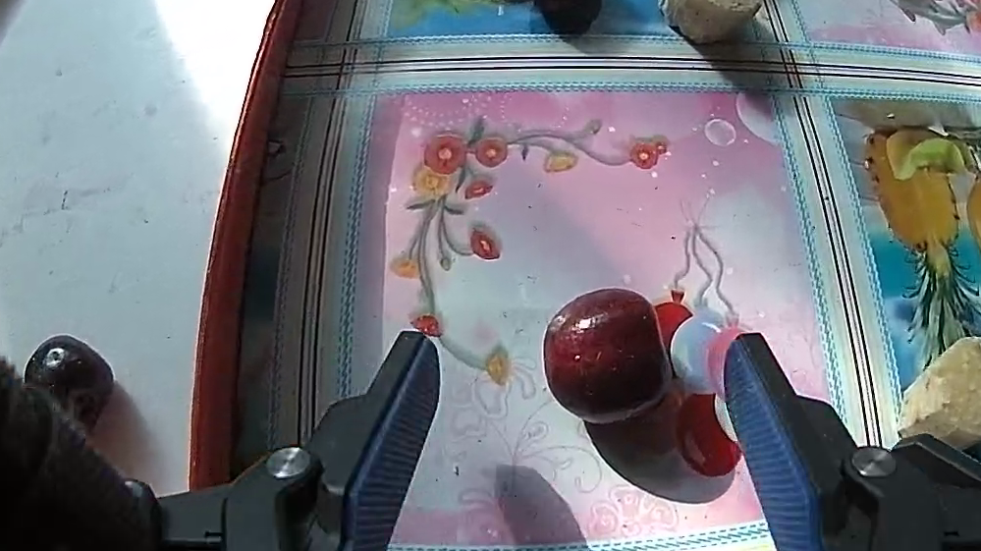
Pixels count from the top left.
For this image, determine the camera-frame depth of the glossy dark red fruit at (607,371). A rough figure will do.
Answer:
It's 12 centimeters away.
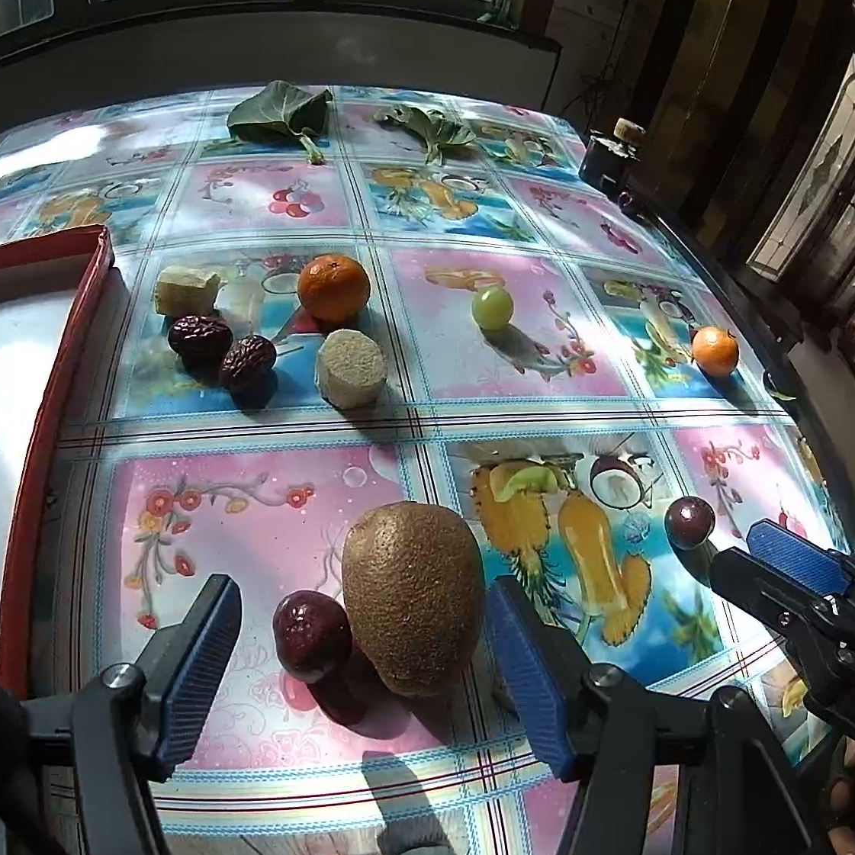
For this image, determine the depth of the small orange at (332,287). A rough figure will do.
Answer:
It's 22 centimeters away.
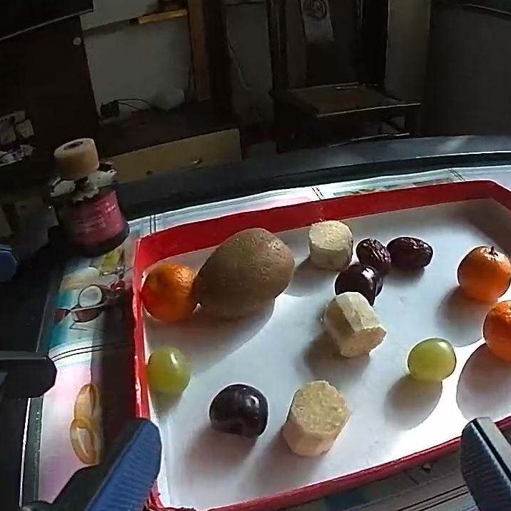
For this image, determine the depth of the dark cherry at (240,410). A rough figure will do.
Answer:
It's 19 centimeters away.
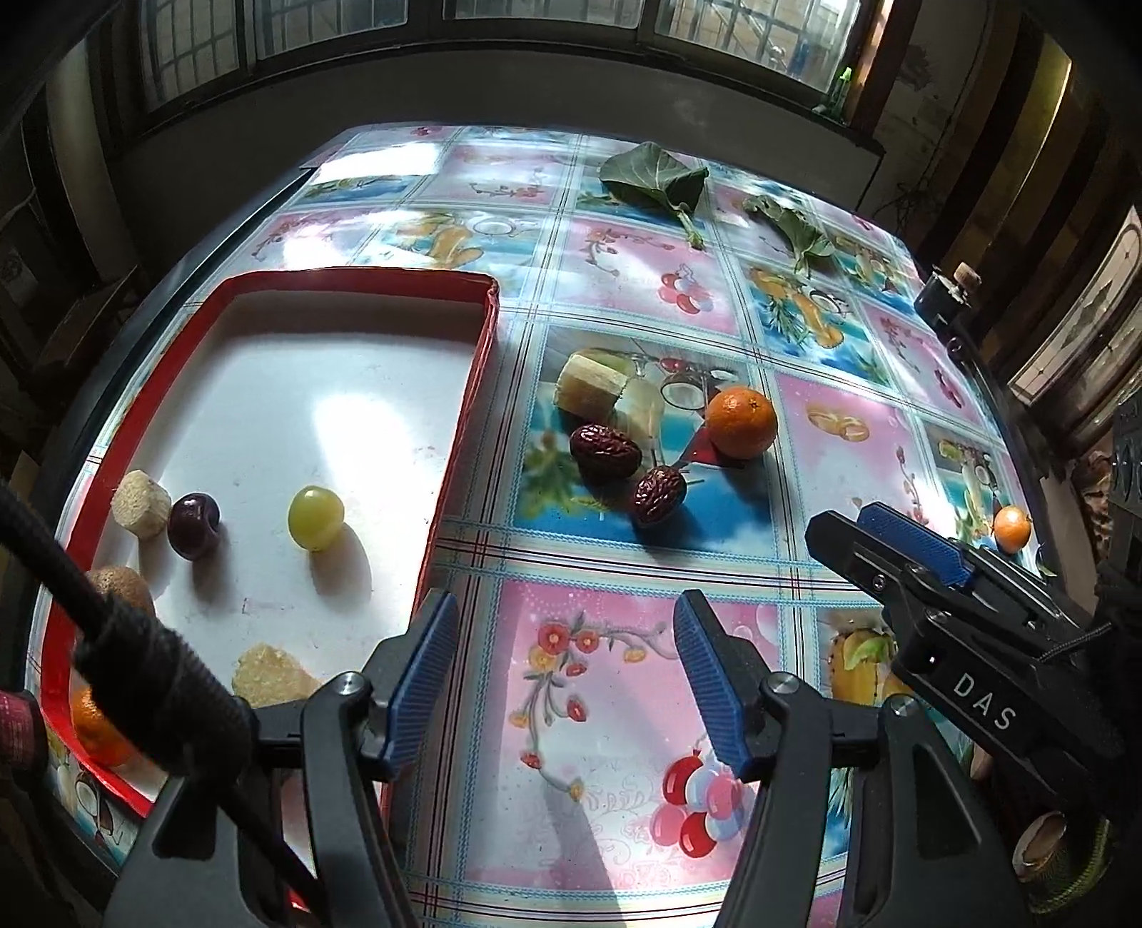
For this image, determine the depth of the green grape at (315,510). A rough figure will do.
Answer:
It's 15 centimeters away.
